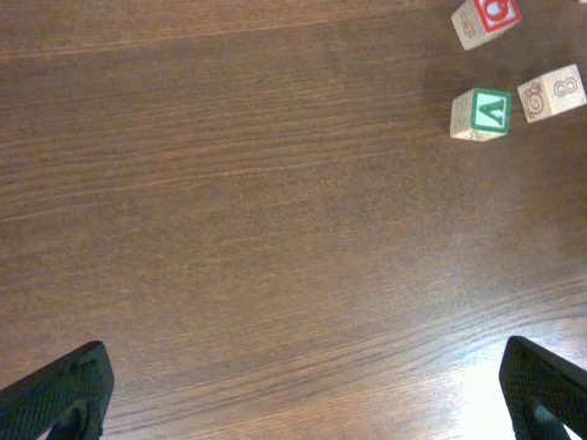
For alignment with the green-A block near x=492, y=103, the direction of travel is right.
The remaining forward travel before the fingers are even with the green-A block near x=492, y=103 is 22.1 cm.
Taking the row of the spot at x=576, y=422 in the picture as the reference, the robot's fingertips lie above it.
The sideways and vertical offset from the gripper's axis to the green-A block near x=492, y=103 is 13.1 cm right and 2.3 cm up.
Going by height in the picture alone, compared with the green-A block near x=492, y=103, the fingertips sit lower.
